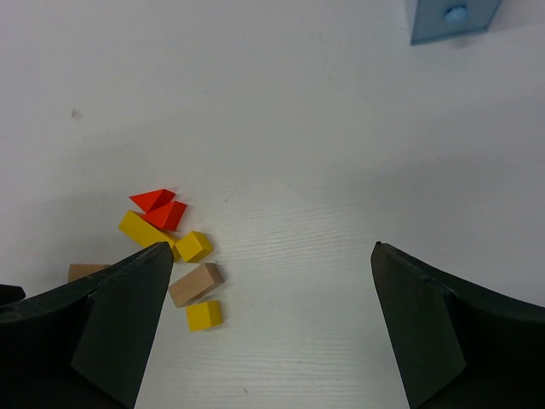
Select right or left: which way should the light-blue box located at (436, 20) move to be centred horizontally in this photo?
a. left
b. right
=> a
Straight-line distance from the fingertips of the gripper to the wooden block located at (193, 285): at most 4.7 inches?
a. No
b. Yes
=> a
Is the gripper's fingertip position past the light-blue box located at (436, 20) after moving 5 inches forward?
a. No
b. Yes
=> a
